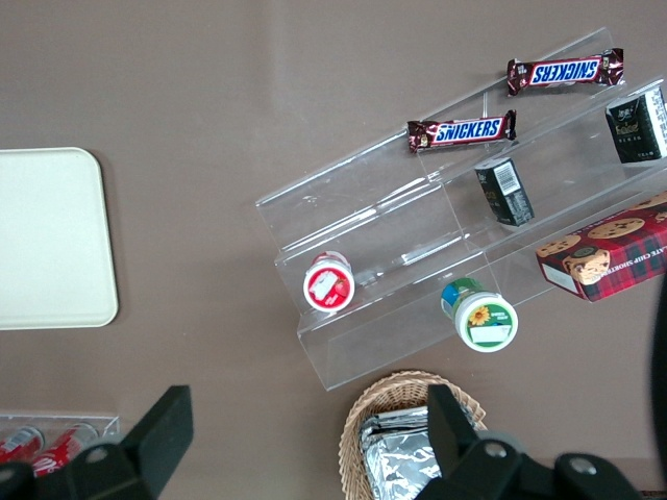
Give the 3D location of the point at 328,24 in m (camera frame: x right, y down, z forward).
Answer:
(-0.014, -0.280, 0.522)

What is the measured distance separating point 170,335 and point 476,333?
0.439 m

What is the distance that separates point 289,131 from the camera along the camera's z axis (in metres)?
0.546

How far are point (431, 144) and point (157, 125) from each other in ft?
1.168

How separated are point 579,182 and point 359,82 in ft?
1.044

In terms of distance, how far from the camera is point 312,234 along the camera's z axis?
1.857 feet

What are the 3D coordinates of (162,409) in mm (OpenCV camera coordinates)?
(-52, 48, 122)

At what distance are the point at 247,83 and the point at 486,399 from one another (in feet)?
1.820

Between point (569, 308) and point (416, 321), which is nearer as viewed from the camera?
point (416, 321)

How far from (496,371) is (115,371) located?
0.557 m

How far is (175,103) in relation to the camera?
0.542 meters

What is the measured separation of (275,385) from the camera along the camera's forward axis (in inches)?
23.99

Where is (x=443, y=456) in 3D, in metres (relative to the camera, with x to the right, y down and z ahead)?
(0.030, 0.061, 0.121)

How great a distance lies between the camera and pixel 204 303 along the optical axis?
1.934 feet

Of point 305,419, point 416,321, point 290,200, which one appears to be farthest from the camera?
point 305,419

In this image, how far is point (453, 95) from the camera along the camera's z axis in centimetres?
53.5

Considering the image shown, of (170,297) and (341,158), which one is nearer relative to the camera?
(341,158)

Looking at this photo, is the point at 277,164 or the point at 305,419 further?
the point at 305,419

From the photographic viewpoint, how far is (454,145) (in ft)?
1.692

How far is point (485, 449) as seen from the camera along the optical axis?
0.099 metres

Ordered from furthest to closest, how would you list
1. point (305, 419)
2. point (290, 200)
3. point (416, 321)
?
point (305, 419) > point (290, 200) > point (416, 321)

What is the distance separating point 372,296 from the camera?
0.540 meters

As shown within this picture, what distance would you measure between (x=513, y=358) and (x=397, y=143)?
349 mm
